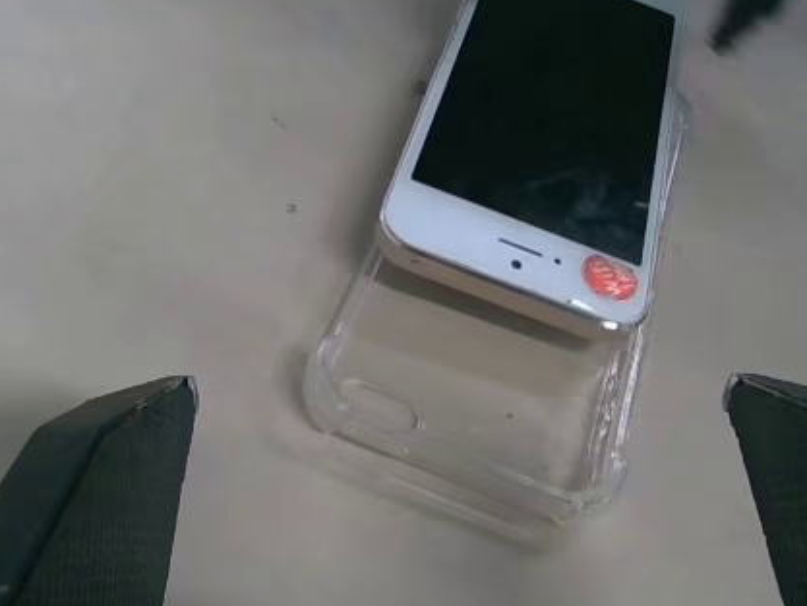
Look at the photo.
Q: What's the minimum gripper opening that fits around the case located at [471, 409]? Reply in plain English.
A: 6.1 centimeters
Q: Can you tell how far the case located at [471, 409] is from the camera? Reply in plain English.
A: I'd say 14.1 centimeters.
